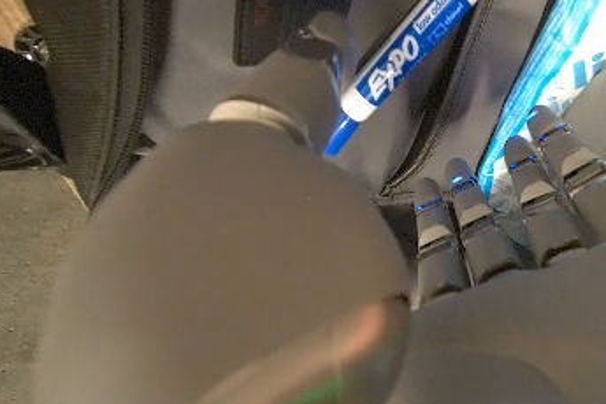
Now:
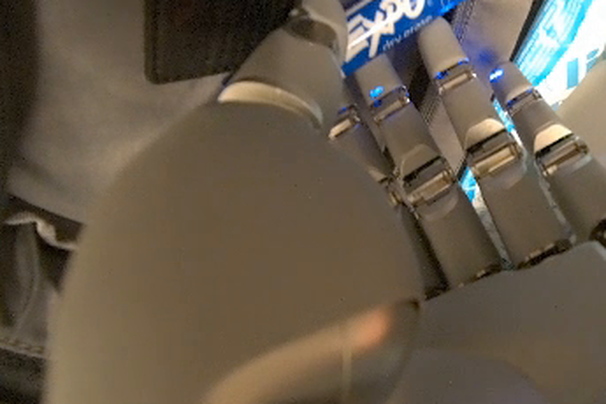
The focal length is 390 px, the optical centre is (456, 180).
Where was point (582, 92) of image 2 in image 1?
[592, 93]
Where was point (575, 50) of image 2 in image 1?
[580, 52]
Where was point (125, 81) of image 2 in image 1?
[220, 61]
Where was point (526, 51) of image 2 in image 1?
[535, 53]
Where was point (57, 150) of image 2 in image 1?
[174, 110]
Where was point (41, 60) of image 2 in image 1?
[171, 46]
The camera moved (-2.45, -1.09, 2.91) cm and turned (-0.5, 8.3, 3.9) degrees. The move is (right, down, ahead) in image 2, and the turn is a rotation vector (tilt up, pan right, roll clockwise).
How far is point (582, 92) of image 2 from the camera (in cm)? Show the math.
In image 1: (592, 93)
Lens distortion: small, but non-square pixels can throw off triangulation
Estimated depth: about 20.4 cm
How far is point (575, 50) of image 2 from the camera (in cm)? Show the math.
In image 1: (580, 52)
Lens distortion: small, but non-square pixels can throw off triangulation
Estimated depth: about 18.1 cm
